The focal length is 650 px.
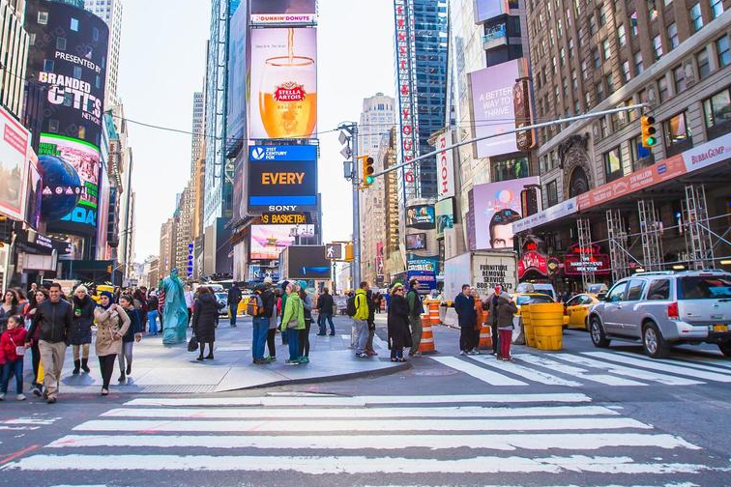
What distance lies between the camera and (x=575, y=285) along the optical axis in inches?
2121

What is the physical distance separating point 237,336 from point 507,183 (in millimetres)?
44451

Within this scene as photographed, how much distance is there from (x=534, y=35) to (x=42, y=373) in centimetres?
5621

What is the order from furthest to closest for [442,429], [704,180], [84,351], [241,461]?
[704,180] > [84,351] > [442,429] > [241,461]

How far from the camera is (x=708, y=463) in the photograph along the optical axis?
250 inches

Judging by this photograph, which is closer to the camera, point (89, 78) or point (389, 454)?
point (389, 454)

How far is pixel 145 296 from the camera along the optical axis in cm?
2751

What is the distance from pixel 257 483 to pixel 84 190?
67.5 metres

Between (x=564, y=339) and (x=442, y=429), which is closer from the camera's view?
(x=442, y=429)

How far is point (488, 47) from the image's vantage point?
240 feet

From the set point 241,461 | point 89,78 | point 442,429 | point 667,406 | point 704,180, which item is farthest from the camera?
point 89,78

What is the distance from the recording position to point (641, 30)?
129ft

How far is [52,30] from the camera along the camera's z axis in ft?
211

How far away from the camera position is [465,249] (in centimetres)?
8057

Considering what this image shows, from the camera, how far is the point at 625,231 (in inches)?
1728

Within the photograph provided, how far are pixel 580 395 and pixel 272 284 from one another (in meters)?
8.71

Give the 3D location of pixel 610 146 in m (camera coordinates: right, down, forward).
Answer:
(16.63, -6.86, 44.95)

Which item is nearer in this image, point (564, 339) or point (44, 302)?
point (44, 302)

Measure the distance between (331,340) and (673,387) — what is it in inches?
507

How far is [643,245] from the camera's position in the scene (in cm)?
4003

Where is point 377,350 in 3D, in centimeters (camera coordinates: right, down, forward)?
(27, 278, 1818)

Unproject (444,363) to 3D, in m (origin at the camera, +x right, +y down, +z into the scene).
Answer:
(1.75, 2.65, 15.52)

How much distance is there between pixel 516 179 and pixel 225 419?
5961 cm
